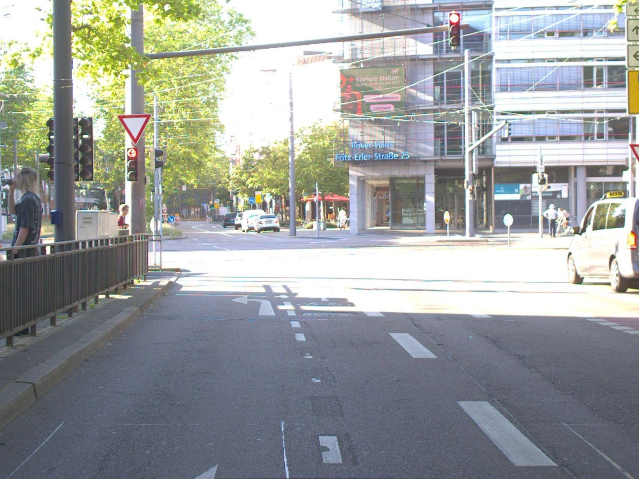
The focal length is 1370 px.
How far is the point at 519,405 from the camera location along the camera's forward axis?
10890 millimetres

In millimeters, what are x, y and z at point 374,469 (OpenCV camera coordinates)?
(332, 1370, 8223)

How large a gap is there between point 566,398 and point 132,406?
141 inches

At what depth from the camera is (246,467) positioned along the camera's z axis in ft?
27.1

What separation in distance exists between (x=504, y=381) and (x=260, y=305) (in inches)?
394

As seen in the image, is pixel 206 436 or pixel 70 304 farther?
pixel 70 304

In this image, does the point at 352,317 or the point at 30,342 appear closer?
the point at 30,342

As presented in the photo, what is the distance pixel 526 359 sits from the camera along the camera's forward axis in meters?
14.4

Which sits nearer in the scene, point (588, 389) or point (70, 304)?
point (588, 389)

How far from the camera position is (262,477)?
26.3 ft

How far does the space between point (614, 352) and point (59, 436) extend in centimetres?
767

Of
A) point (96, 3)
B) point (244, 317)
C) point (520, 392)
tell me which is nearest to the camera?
point (520, 392)

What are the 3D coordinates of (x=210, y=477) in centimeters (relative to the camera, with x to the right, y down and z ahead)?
(-64, 138, 799)

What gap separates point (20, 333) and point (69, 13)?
10.7 meters

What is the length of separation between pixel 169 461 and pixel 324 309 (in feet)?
42.6

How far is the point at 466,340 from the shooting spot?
16324 millimetres

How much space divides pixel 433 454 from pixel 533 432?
1.29 m

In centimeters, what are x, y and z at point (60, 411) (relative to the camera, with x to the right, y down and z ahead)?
(-197, 130, 1040)

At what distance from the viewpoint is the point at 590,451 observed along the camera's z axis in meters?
8.89

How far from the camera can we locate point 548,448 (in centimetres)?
898

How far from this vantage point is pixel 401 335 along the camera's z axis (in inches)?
664

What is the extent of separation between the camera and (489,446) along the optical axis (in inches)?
356

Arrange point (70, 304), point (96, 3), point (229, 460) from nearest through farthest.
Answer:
point (229, 460)
point (70, 304)
point (96, 3)
